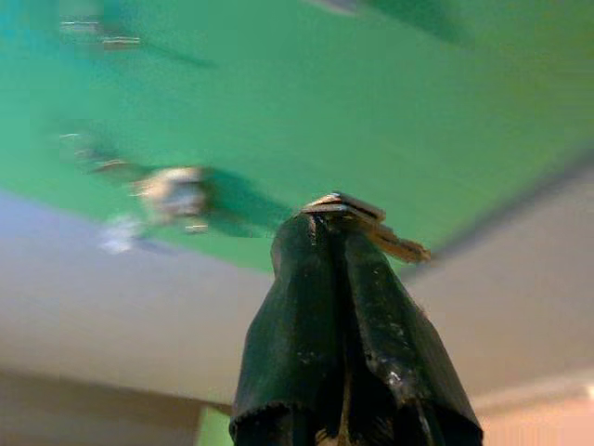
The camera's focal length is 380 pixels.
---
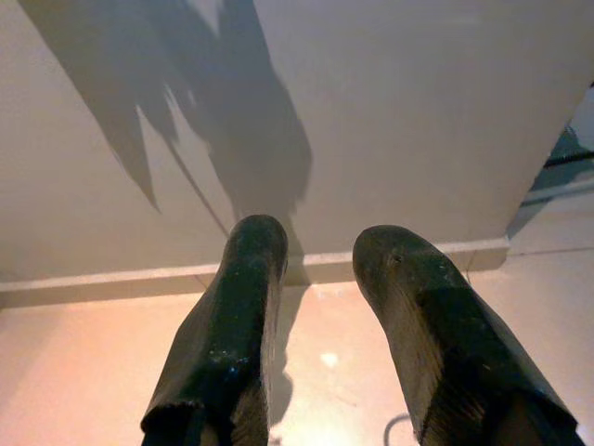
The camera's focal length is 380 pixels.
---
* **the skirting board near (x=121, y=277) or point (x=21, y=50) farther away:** the skirting board near (x=121, y=277)
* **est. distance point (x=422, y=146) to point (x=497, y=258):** 14.5 inches
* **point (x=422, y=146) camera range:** 19.5 inches
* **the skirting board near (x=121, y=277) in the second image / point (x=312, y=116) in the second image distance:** 23.6 inches
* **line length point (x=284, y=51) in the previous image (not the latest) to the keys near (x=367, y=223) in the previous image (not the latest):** 4.9 inches
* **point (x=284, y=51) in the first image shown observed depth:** 7.4 inches
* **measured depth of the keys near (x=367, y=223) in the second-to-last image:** 4.0 inches
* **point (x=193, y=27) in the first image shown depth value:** 7.0 inches
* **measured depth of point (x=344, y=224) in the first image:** 3.6 inches
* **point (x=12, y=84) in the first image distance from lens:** 7.9 inches
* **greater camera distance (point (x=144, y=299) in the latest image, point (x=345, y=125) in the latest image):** point (x=144, y=299) in the latest image
